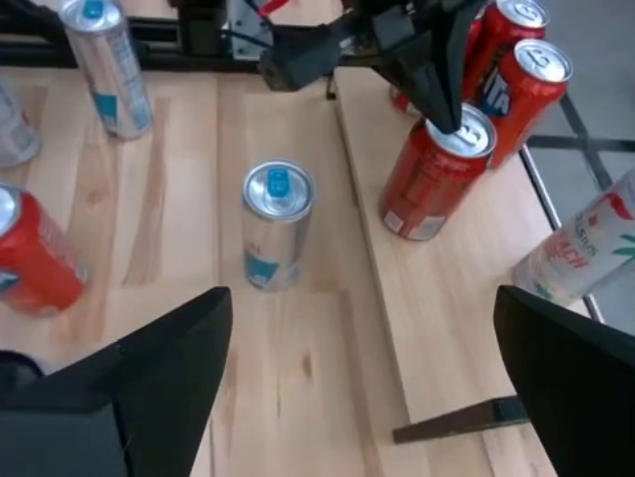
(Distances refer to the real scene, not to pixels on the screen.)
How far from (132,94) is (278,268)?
23.0cm

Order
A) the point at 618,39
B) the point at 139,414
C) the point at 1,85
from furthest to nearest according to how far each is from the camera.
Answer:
the point at 618,39 → the point at 1,85 → the point at 139,414

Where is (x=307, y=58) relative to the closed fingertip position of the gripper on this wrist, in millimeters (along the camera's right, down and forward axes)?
(-19, -107, 104)

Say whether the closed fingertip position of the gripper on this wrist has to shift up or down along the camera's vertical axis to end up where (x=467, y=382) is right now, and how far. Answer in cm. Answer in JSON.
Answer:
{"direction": "down", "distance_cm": 9.9}

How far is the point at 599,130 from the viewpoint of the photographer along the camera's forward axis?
6.018 feet

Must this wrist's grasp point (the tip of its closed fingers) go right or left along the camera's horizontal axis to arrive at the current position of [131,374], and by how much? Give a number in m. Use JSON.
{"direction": "left", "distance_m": 0.041}

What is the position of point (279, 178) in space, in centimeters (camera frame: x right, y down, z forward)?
(-2.7, -4.3, 31.0)

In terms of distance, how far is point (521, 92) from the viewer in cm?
36.6

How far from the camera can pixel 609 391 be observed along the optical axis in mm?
68

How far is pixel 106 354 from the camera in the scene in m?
0.070

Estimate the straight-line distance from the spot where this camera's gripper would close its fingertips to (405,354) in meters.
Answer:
0.260

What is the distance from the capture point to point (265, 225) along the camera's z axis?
0.305 metres

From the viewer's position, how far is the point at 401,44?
232 mm

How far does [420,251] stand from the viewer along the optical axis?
39.8 cm

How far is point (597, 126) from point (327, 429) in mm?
2035

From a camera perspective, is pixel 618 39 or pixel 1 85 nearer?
pixel 1 85

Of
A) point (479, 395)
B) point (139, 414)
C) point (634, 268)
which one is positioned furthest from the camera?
point (479, 395)

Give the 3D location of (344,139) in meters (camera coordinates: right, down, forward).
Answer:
(0.030, -0.107, 0.464)

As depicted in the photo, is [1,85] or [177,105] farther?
[177,105]

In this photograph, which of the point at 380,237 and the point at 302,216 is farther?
the point at 380,237

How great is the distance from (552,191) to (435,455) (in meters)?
1.547

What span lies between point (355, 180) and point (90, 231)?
26.1 centimetres

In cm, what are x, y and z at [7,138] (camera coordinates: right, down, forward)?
(-28.7, -9.3, 40.2)

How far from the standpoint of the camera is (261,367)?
0.374m

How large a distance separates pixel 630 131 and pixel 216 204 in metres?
2.111

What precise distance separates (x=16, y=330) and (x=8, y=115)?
191 mm

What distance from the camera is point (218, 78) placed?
1.742 ft
